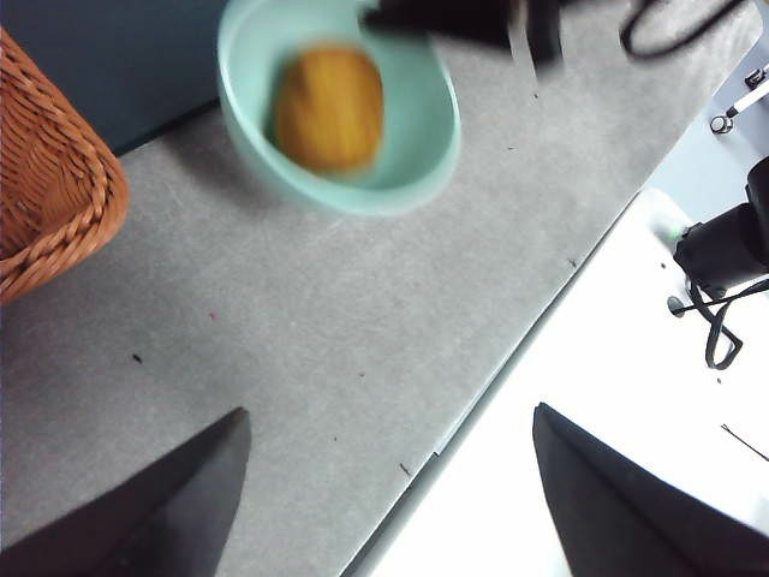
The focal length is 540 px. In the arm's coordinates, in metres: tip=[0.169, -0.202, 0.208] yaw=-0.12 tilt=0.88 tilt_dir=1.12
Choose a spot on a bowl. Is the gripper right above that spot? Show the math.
Bowl: pixel (421, 168)
Going straight down, the gripper lands at: (261, 498)
Error right in the image ≈ 0.063 m
Error up in the image ≈ 0.175 m
Image right, in the arm's axes = (cos(yaw), sin(yaw)) = (cos(-0.12), sin(-0.12)) = (0.993, -0.120)
Image up, in the arm's axes = (-sin(yaw), cos(yaw)) = (0.120, 0.993)
Move = error right * image right + error up * image up = 0.063 * (0.993, -0.120) + 0.175 * (0.120, 0.993) = (0.084, 0.166) m
New position = tip + move = (0.169, -0.202) + (0.084, 0.166) = (0.253, -0.036) m
Distance to move = sqrt(0.084^2 + 0.166^2) = 0.186 m
Lined up (within 0.02 m)? 0.186 >= 0.02, so no
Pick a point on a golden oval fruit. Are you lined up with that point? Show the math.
Golden oval fruit: pixel (328, 106)
Going straight down, the gripper lands at: (261, 498)
Error right in the image ≈ 0.004 m
Error up in the image ≈ 0.193 m
Image right, in the arm's axes = (cos(yaw), sin(yaw)) = (cos(-0.12), sin(-0.12)) = (0.993, -0.120)
Image up, in the arm's axes = (-sin(yaw), cos(yaw)) = (0.120, 0.993)
Move = error right * image right + error up * image up = 0.004 * (0.993, -0.120) + 0.193 * (0.120, 0.993) = (0.027, 0.191) m
New position = tip + move = (0.169, -0.202) + (0.027, 0.191) = (0.196, -0.011) m
Distance to move = sqrt(0.027^2 + 0.191^2) = 0.193 m
Lined up (within 0.02 m)? 0.193 >= 0.02, so no
